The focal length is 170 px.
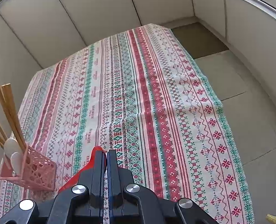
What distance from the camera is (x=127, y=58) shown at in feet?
1.657

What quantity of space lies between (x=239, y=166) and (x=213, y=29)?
3.026 ft

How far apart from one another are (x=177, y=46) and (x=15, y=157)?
503mm

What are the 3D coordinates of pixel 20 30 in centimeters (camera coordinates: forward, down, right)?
(83.8, -57.0, -75.8)

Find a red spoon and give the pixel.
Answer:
[90, 164]

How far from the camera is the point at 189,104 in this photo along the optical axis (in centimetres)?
33.9

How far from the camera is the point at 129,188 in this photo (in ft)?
0.258

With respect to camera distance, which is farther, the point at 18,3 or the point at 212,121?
the point at 18,3

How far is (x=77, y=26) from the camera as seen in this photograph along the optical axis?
0.945 metres

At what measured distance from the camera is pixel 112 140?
0.344 meters

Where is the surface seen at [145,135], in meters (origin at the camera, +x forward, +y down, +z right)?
(0.334, 0.046, 0.015)

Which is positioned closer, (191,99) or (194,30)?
(191,99)

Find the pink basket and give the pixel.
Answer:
(36, 172)

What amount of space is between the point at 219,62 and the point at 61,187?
36.16 inches

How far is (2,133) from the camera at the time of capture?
0.816 feet

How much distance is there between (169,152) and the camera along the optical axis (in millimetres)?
301

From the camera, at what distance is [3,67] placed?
2.326 feet

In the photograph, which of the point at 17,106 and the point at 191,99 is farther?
the point at 17,106

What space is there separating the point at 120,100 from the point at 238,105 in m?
0.554

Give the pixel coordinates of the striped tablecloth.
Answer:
[139,105]
